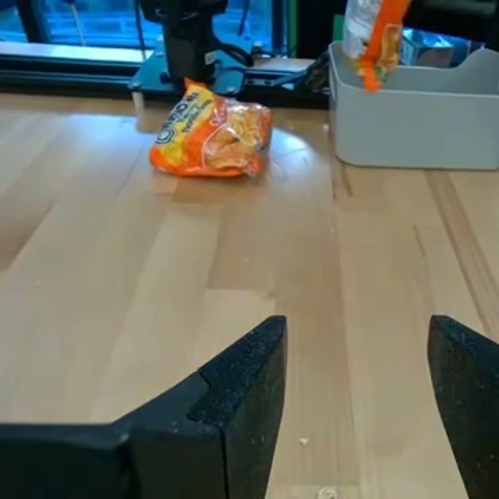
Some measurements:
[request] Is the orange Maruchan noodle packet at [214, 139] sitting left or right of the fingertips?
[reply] left
